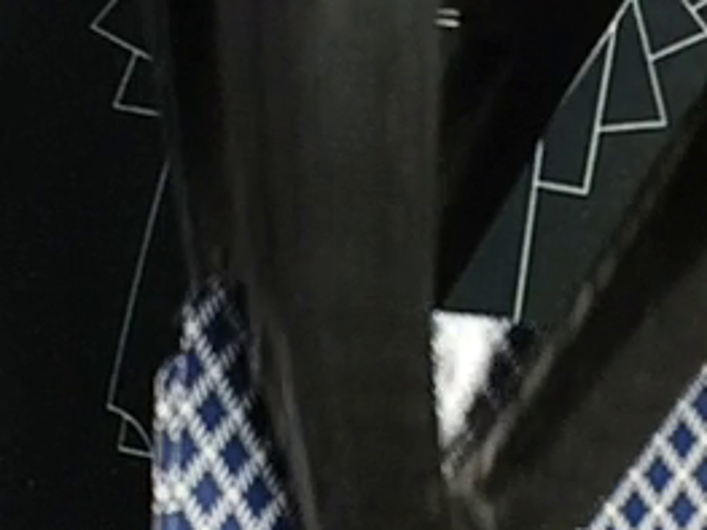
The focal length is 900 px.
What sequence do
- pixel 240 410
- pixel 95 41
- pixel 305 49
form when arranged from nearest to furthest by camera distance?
pixel 305 49 → pixel 240 410 → pixel 95 41

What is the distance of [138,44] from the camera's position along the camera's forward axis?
0.22 meters

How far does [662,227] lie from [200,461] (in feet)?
0.13

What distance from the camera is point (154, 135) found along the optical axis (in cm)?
21.5

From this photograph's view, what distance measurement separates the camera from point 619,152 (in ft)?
0.65

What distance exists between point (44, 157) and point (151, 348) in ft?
0.19

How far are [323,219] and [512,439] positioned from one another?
24mm

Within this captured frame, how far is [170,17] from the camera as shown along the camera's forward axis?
93 mm

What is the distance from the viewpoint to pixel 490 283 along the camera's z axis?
19.4 centimetres

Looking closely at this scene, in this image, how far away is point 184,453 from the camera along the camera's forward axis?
66 mm

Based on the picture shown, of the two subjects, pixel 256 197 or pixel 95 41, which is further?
pixel 95 41

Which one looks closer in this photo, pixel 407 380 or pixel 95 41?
pixel 407 380

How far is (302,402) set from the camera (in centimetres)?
5.7

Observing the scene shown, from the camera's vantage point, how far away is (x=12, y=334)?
8.07 inches

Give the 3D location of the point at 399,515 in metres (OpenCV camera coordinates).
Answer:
(0.003, 0.017, 0.061)

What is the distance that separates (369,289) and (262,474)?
0.02m

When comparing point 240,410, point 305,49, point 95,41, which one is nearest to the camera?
point 305,49

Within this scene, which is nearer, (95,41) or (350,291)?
(350,291)

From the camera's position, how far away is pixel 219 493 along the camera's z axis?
66 millimetres

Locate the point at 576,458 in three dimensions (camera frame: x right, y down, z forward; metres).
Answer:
(0.016, 0.014, 0.063)

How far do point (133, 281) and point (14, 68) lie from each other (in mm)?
71

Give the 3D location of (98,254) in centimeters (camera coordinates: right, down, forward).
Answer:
(-6.0, -0.2, 20.8)

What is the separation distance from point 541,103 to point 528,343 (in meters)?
0.05
